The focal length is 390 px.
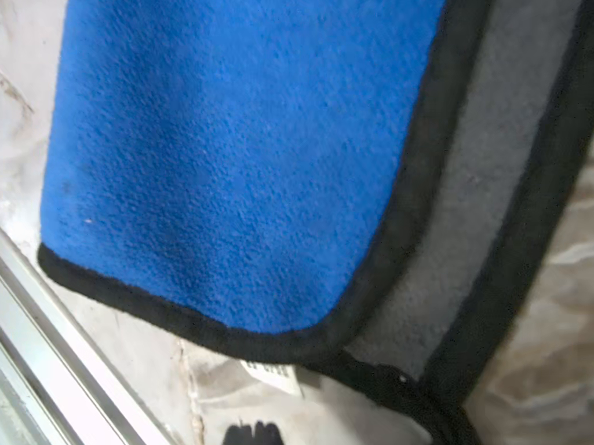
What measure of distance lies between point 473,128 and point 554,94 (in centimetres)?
1.7

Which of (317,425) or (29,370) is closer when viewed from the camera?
(317,425)

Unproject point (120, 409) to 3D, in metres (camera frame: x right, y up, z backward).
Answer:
(-0.074, -0.073, -0.154)

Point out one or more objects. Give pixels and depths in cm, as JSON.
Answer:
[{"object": "aluminium rail", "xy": [7, 269], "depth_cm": 18.2}]

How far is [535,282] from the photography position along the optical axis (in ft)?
0.320

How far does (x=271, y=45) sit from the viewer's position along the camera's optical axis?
0.358 ft

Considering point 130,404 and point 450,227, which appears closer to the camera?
point 450,227

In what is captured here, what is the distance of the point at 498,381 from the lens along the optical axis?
0.102 m

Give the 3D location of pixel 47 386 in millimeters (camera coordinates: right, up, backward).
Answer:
(-120, -73, -173)

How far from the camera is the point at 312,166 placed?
0.108 m

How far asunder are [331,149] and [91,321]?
0.408 ft

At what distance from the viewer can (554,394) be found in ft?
0.321

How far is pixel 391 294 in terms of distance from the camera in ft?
0.359

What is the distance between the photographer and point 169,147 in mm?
112

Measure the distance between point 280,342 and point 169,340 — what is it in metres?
0.056

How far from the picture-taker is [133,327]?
0.489 feet

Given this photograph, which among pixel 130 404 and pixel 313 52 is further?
pixel 130 404

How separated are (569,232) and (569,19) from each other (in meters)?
0.043
